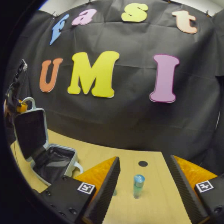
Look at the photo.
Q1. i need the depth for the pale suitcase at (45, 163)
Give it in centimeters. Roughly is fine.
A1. 54

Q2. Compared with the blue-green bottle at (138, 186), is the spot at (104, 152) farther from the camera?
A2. yes

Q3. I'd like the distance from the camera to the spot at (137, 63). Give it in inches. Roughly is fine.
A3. 27

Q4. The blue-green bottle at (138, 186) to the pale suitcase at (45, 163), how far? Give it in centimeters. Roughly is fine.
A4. 50

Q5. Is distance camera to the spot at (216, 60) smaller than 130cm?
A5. yes

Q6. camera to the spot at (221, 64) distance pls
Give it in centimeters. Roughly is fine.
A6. 57

